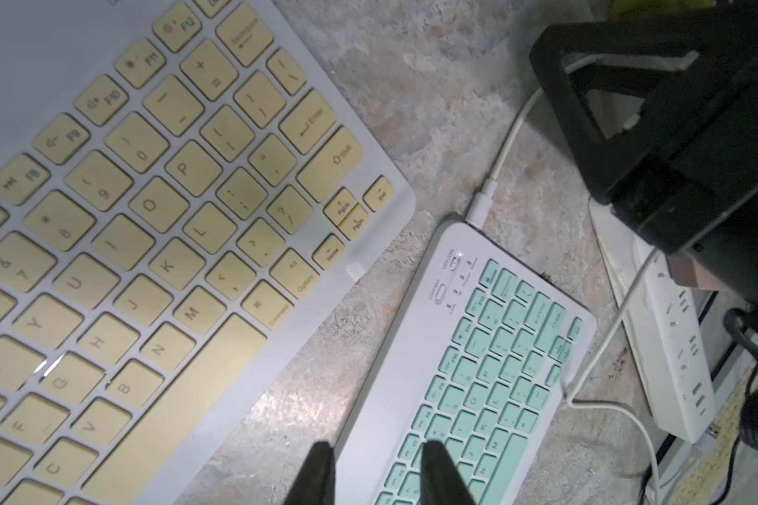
Give the depth of the white power strip at (661, 318) relative to the camera. A rough figure will do. Say it as you would aloud.
Answer: two hundred thirty-three millimetres
Left of the end effector or right of it, where's the white power strip at (661, 318)?
Answer: right
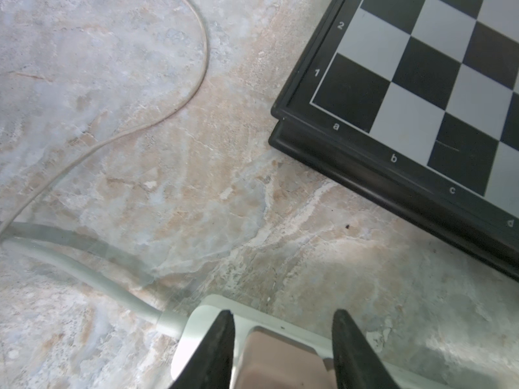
Give the depth of the black-and-white chessboard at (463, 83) relative to the camera. A rough figure will do. Say it as you would aloud.
Answer: one hundred forty-one millimetres
Left of the end effector or right of it, where's the black-and-white chessboard?
Answer: right
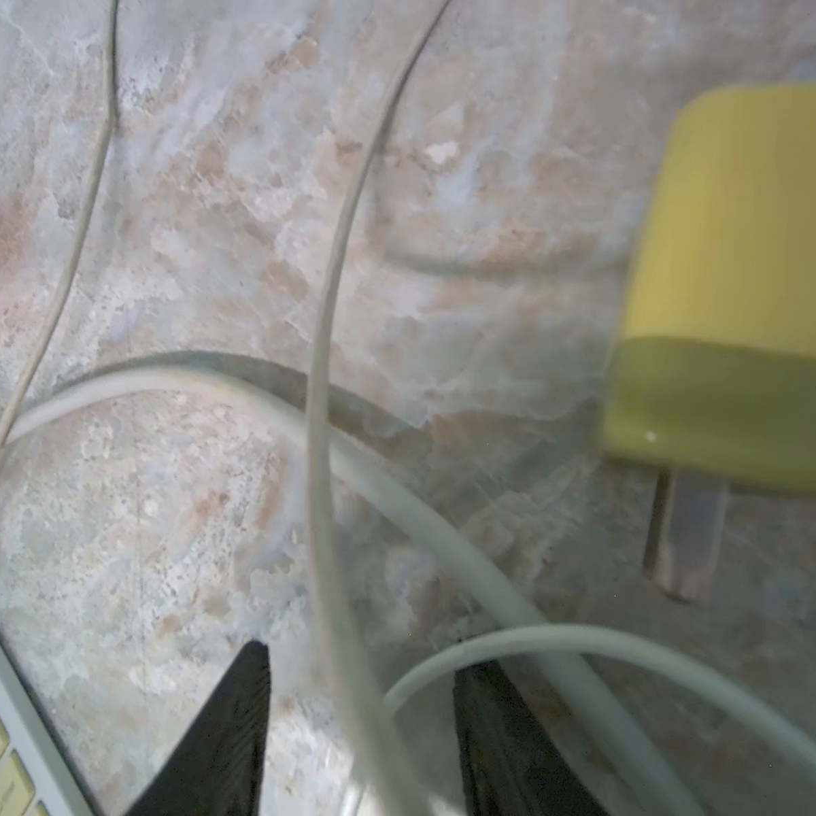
Give the depth of the yellow charger relative to the camera. A rough figure will do. Say it as you would aloud.
Answer: sixty millimetres
Left of the end effector or right of it, where's the yellow charger?
Answer: right
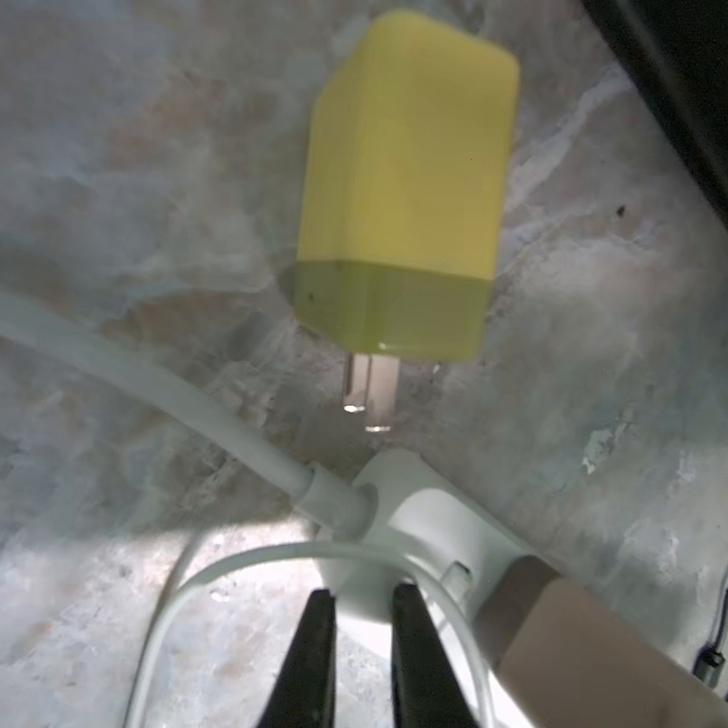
Give the depth of the yellow charger relative to the camera. A rough figure will do. Say it as you would aloud.
Answer: fifty-nine millimetres
